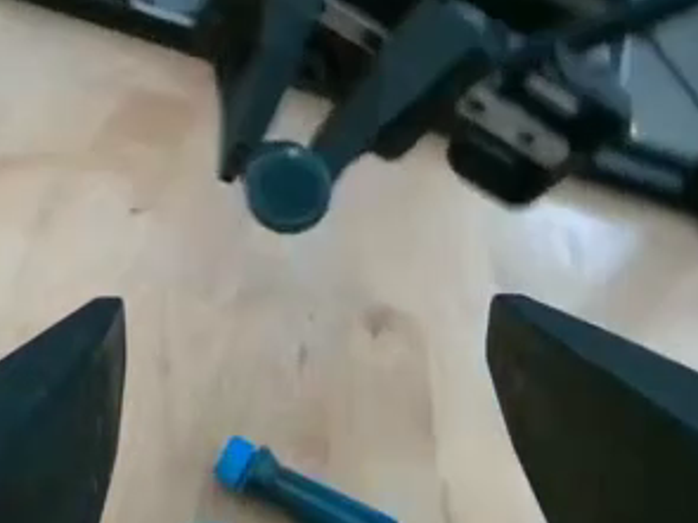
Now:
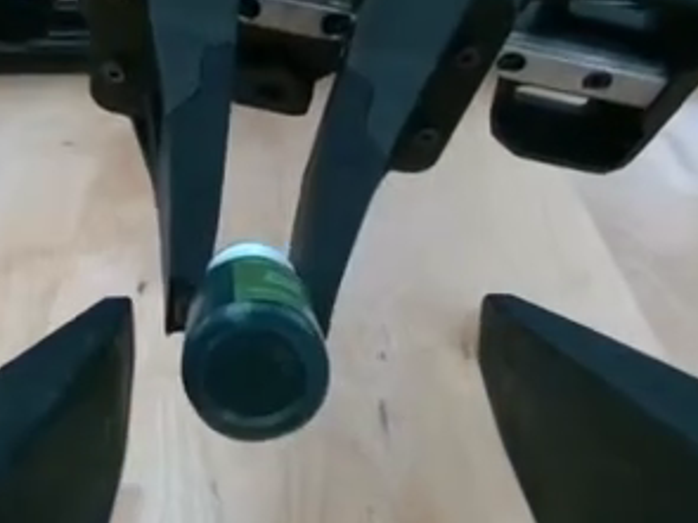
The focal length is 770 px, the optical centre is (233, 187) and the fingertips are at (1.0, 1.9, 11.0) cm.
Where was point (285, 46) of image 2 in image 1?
[329, 42]
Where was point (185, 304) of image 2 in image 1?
[244, 158]
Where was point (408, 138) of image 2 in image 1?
[389, 132]
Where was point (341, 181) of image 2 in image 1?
[340, 140]
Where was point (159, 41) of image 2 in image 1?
[269, 7]
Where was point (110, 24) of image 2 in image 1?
out of view
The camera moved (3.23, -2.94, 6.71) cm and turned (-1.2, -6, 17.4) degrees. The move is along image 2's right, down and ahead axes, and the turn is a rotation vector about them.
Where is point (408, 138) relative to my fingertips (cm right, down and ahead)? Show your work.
In image 1: (389, 132)
Lens distortion: small
Corrected for the turn = (389, 132) rotated by (1.2, 6, -17.4) degrees = (447, 57)
Disparity in y = 57 − 138 = -81 px
Pixels from centre = 57 − 187 = -130 px
Depth = (focal length × move down − pixels from centre × move ahead) ÷ disparity = (770 × (-2.94) − (-130) × 6.71) ÷ (-81) = (-2263.8 − (-872.3)) ÷ (-81) = -1391.5 ÷ (-81) = 17.2 cm
Right of the camera = (x − centre x) × depth ÷ focal length = (408 − 233) × 17.2 ÷ 770 = 3.9 cm
Down from the camera = (y − centre y) × depth ÷ focal length = (138 − 187) × 17.2 ÷ 770 = -1.1 cm
From the fingertips = (right, down, depth) − fingertips = (3.9, -1.1, 17.2) − (1.0, 1.9, 11.0) = (2.9, -3.0, 6.2) cm
Between the fingers? no
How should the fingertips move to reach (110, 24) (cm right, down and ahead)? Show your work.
In image 1: out of view, so can't triangulate
Depth by eye ≈ 16.0 cm
Right of the camera = (x − centre x) × depth ÷ focal length = (110 − 233) × 16.0 ÷ 770 = -2.6 cm
Down from the camera = (y − centre y) × depth ÷ focal length = (24 − 187) × 16.0 ÷ 770 = -3.4 cm
From the fingertips = (right, down, depth) − fingertips = (-2.6, -3.4, 16.0) − (1.0, 1.9, 11.0) = (-3.6, -5.3, 5.0) cm
Between the fingers? no
